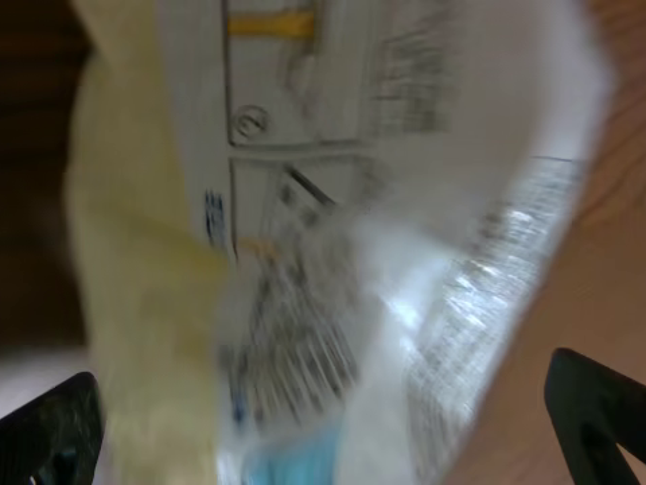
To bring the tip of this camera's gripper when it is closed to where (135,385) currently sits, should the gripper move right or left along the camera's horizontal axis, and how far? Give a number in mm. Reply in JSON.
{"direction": "left", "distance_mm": 47}

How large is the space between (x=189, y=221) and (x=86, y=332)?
3.6 cm

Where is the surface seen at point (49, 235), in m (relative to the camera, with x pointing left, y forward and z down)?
(0.060, 0.093, -0.002)

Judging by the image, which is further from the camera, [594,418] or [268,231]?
[268,231]

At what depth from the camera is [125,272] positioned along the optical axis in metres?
0.105

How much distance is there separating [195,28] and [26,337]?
0.261 feet

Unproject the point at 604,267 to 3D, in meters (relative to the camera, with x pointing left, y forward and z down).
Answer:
(-0.170, 0.267, 0.015)

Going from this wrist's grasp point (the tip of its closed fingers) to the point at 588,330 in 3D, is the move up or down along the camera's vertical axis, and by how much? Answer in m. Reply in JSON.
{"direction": "down", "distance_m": 0.022}

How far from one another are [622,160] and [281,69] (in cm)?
21.2

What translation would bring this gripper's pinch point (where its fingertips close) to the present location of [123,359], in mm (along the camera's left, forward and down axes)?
(48, 16, -4)

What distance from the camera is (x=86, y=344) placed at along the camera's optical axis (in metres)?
0.104

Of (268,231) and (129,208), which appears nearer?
(129,208)

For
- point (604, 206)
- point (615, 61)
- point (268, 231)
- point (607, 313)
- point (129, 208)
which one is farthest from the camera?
point (607, 313)

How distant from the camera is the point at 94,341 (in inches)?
4.14

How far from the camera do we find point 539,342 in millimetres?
247

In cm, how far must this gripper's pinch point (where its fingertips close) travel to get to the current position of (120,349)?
5.1

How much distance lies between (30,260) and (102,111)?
3.6 cm

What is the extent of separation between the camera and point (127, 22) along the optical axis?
0.089 meters

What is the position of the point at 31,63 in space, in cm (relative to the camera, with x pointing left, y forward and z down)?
(5.7, 8.2, -3.5)

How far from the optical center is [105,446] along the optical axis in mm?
114

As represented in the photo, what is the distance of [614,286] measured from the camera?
284mm

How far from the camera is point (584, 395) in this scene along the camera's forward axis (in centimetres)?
7.8

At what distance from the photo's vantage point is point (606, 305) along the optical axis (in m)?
0.287

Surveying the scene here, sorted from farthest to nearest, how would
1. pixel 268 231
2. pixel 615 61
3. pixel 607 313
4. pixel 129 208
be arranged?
1. pixel 607 313
2. pixel 615 61
3. pixel 268 231
4. pixel 129 208

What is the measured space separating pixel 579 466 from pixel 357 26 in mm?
115

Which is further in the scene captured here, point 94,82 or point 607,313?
point 607,313
